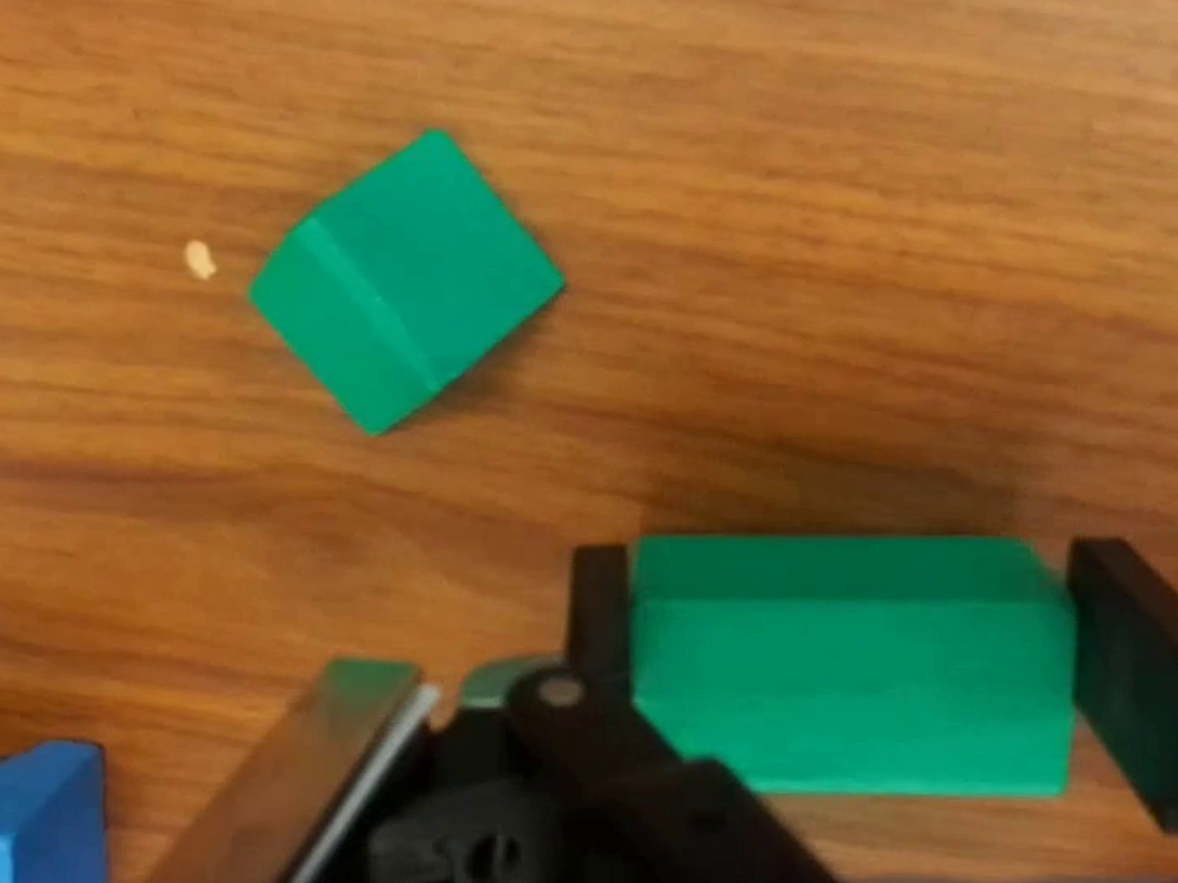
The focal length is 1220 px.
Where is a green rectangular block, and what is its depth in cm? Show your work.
Pixel: (845, 691)
Endpoints: (854, 537), (854, 794)
Apparent size = 794 - 537 = 257 px
True size ~ 3.7 cm
Distance from the camera = focal length * true size / apparent size = 1220 * 3.7 / 257 = 17.6 cm
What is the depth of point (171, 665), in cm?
20.0
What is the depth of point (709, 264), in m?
0.180
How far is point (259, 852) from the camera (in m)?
0.096
